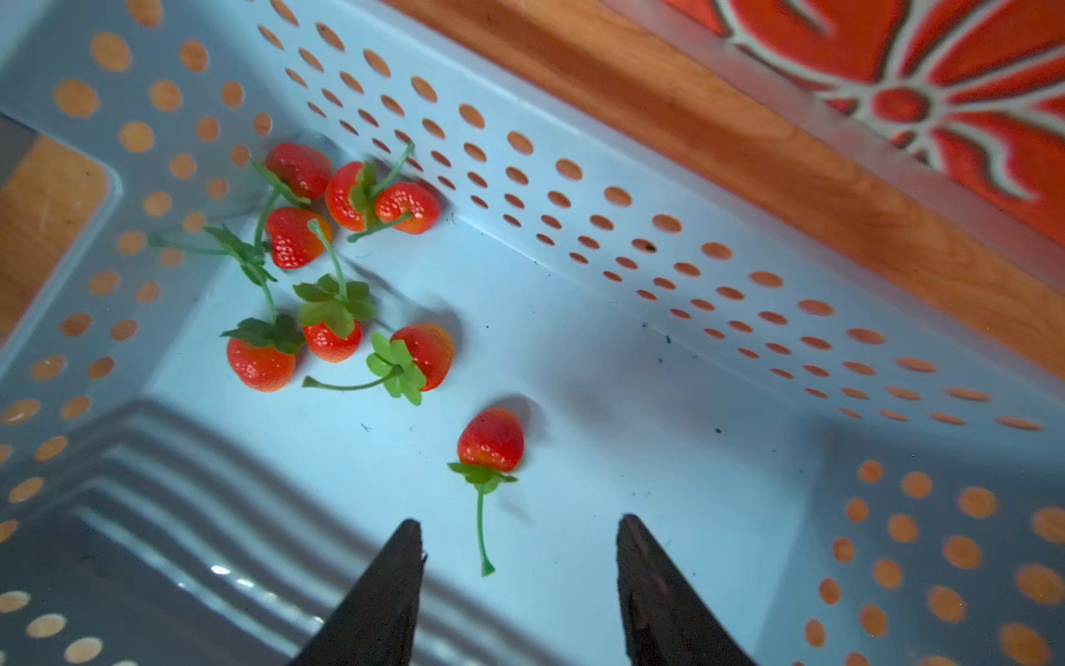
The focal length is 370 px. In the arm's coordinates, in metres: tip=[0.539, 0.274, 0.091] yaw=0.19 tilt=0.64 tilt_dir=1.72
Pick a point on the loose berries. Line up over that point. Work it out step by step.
Loose berries: pixel (293, 241)
Spot straight below the gripper: (519, 482)
Offset right in the picture ≈ -0.092 m
Offset up in the picture ≈ 0.089 m
Picture right, in the arm's axes = (cos(yaw), sin(yaw)) = (cos(0.19), sin(0.19)) = (0.982, 0.189)
Picture up, in the arm's axes = (-sin(yaw), cos(yaw)) = (-0.189, 0.982)
Move = offset right × picture right + offset up × picture up = -0.092 × (0.982, 0.189) + 0.089 × (-0.189, 0.982) = (-0.107, 0.070) m
Goal = tip + move = (0.539, 0.274) + (-0.107, 0.070) = (0.432, 0.344) m
Length of the move = √((-0.107)² + 0.070²) = 0.128 m
Lined up to begin with (within 0.02 m)? 0.128 ≥ 0.02, so no
